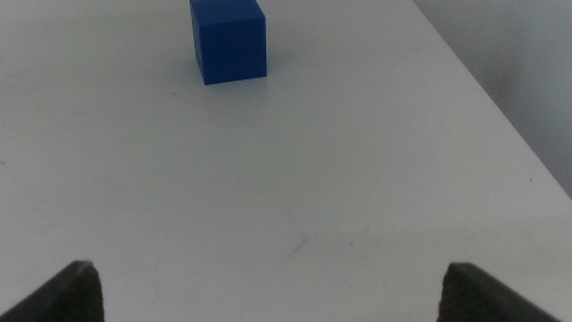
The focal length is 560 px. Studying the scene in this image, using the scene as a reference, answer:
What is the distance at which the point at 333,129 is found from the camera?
0.394m

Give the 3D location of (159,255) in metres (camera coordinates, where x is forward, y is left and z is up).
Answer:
(0.301, 0.069, -0.051)

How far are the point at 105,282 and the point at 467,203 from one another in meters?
0.206

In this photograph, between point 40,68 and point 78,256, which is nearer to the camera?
point 78,256

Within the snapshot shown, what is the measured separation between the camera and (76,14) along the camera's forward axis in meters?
0.553

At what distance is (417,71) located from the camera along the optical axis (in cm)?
45.8

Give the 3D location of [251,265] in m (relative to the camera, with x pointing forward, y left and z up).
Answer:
(0.296, 0.018, -0.055)

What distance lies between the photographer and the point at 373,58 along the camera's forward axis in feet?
1.561

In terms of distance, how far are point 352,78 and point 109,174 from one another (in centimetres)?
20.5

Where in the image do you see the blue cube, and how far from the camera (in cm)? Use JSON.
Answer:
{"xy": [229, 37], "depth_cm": 42.1}

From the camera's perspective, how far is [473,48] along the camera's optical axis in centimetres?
71.3

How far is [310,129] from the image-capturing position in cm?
39.4

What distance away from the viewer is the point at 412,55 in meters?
0.481

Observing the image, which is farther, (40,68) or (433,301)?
(40,68)

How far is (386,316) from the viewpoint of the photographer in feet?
0.889

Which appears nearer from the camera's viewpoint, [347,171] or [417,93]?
[347,171]

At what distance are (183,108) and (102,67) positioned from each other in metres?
0.103
